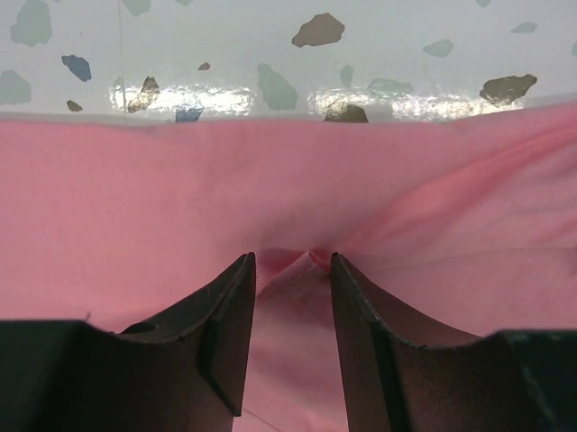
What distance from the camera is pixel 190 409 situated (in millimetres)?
66

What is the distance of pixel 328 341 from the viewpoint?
0.551 feet

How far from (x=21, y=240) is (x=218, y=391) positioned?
0.172m

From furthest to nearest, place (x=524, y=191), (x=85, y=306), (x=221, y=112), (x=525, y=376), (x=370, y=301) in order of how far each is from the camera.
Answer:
(x=85, y=306), (x=221, y=112), (x=524, y=191), (x=370, y=301), (x=525, y=376)

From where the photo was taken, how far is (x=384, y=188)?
143 mm

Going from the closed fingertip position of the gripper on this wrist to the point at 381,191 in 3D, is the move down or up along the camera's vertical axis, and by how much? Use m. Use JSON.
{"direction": "up", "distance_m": 0.030}

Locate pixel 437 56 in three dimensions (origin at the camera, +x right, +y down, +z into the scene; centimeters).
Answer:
(5.6, -6.5, 13.7)

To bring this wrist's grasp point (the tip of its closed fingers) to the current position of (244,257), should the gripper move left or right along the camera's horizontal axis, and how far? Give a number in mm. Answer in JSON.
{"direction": "left", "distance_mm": 19}

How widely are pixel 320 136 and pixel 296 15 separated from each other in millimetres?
49

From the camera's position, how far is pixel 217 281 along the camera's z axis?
4.40 inches

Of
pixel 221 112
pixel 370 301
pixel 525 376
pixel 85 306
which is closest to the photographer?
pixel 525 376

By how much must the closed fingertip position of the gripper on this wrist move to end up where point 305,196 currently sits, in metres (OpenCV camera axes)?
(0.005, -0.028, 0.000)

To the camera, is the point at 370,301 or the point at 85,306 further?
the point at 85,306

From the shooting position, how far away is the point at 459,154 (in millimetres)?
135

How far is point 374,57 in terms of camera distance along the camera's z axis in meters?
0.141

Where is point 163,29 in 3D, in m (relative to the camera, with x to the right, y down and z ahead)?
(-0.057, -0.083, 0.151)

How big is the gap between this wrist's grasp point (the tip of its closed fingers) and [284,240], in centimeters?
1.3

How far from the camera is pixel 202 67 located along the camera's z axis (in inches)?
6.01

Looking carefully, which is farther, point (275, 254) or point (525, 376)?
point (275, 254)

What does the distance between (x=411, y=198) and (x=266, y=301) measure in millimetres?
81

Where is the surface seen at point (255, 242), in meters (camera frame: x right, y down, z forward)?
(-0.018, 0.009, 0.160)

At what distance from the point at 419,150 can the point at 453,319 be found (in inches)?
3.00

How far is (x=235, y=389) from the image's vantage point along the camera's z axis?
0.331 feet

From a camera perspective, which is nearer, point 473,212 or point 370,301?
point 370,301

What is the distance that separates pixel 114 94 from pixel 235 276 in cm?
11.0

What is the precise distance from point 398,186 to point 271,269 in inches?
2.62

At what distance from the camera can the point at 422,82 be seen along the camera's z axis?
0.140m
